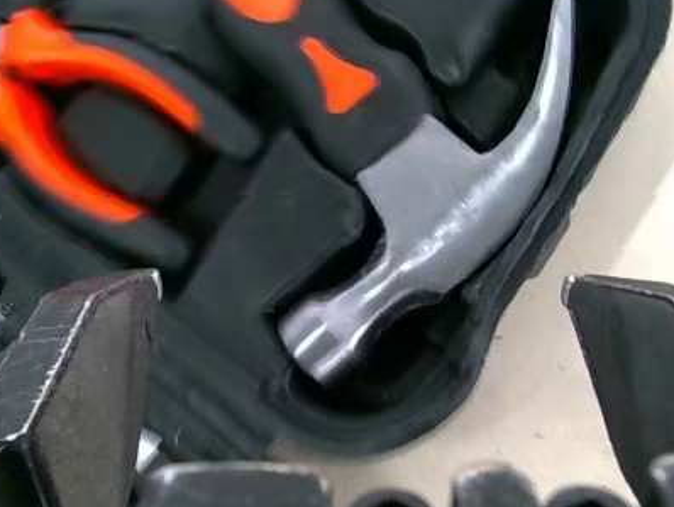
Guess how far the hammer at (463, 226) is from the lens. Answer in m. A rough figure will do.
0.15m
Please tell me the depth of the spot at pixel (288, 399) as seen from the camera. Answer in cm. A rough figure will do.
16cm
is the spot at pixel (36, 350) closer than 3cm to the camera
no
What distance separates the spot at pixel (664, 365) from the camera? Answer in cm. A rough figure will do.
8cm
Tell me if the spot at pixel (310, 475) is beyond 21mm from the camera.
yes
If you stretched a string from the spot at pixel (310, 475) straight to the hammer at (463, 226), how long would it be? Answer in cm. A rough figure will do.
10cm
